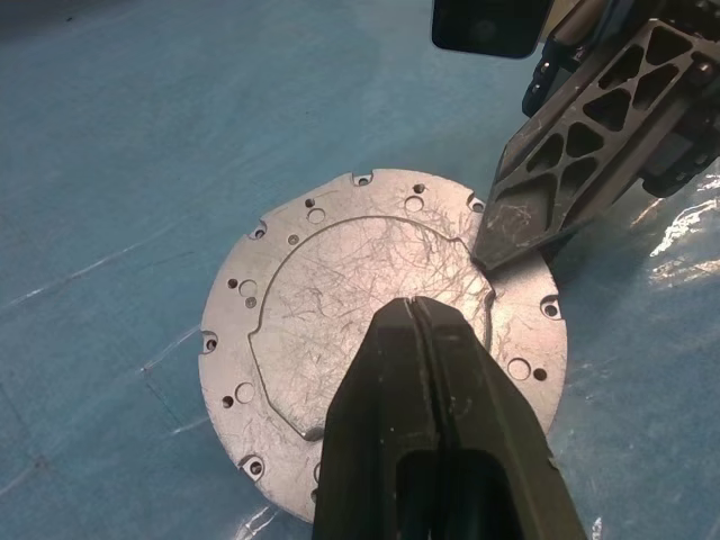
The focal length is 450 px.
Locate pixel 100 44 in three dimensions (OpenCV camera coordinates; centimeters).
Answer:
(-17.1, -14.9, 28.2)

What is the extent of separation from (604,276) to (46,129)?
0.277m

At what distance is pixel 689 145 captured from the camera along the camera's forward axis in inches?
4.66

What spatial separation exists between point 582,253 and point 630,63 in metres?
0.082

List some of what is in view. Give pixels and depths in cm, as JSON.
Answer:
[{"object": "lid", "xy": [351, 276], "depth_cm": 11.9}]

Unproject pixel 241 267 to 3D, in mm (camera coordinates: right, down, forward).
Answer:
(-34, -2, 124)

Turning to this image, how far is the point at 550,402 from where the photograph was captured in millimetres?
101

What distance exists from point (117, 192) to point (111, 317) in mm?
69

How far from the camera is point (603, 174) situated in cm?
10.7

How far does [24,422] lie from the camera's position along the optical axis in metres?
0.136

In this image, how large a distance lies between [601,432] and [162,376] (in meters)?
0.140

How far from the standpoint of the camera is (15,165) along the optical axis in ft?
0.695

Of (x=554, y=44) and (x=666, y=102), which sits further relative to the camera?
(x=554, y=44)

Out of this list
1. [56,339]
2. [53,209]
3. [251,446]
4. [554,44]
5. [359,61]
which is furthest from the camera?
[359,61]

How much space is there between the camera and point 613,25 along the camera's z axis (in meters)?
0.115

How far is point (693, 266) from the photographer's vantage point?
0.171 metres

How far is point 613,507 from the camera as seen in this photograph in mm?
122

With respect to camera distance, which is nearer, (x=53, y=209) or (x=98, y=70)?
(x=53, y=209)
